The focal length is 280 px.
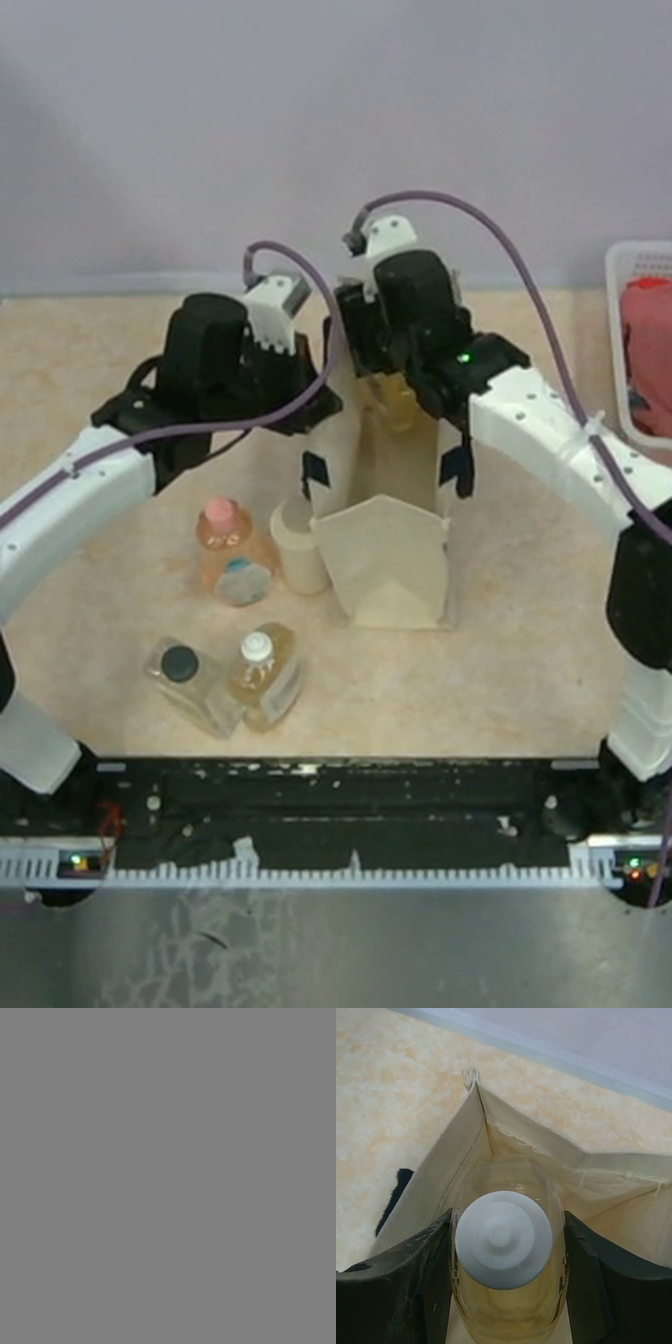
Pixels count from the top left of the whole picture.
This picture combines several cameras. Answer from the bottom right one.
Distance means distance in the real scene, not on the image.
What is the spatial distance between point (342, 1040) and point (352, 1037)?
0.058 feet

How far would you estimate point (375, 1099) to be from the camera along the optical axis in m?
0.424

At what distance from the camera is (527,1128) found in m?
0.167

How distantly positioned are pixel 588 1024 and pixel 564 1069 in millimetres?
77

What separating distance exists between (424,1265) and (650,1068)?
1.518 ft

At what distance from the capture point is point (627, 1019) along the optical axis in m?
0.359

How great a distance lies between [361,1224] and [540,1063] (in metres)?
0.365

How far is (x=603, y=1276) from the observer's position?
3.04 inches

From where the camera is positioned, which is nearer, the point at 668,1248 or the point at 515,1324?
the point at 515,1324

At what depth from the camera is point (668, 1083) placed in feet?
1.412

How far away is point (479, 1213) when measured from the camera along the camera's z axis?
3.68 inches

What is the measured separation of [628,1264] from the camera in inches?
3.03

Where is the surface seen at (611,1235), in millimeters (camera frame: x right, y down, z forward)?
(94, 51, 233)

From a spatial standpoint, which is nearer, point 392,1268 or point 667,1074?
point 392,1268

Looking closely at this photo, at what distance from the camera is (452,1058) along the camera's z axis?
44.6 centimetres

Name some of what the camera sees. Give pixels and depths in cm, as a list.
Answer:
- white cap [503, 1240]: 8.7 cm

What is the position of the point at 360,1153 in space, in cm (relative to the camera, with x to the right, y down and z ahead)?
(-20.6, -3.2, 40.2)

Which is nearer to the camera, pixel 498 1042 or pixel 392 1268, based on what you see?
pixel 392 1268
